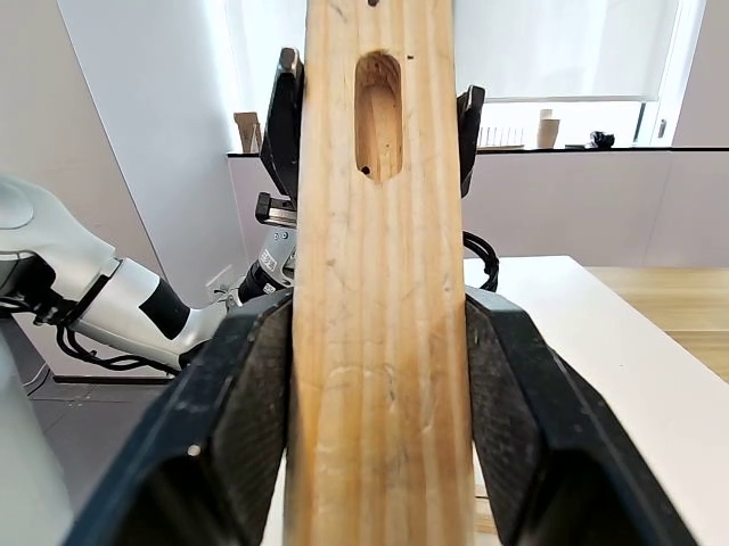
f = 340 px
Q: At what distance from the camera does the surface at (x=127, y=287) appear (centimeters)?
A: I'd say 31.9 centimeters.
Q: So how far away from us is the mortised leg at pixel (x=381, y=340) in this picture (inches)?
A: It's roughly 3.1 inches from the lens.
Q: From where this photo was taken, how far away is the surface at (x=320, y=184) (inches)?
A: 3.5 inches, roughly.
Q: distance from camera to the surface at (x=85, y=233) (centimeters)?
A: The camera is 30.8 centimeters from the surface at (x=85, y=233).
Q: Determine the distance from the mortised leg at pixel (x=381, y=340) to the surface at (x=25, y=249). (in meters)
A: About 0.333 meters apart.
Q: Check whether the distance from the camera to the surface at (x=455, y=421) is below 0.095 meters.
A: Yep.
